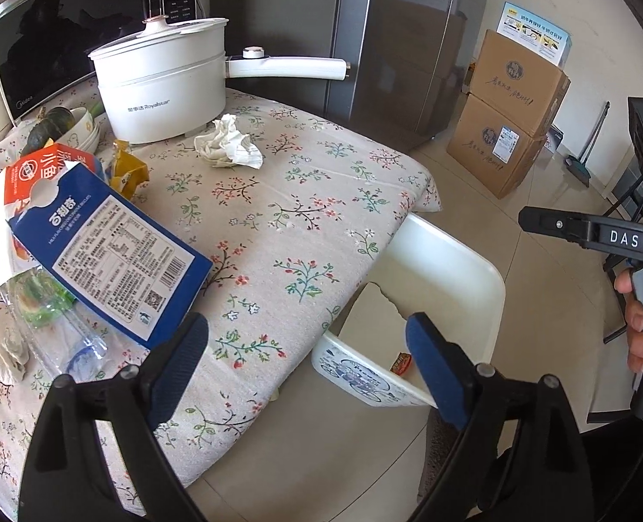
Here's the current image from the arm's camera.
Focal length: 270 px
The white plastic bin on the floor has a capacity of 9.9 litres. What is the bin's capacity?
9.9 litres
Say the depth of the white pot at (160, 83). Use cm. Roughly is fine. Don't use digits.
Twenty-five centimetres
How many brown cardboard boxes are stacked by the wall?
Two
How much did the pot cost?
I can't tell the pot's price from the photo.
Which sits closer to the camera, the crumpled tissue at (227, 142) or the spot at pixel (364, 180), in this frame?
The crumpled tissue at (227, 142)
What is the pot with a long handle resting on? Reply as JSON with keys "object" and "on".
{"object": "white pot", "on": "table with floral tablecloth"}
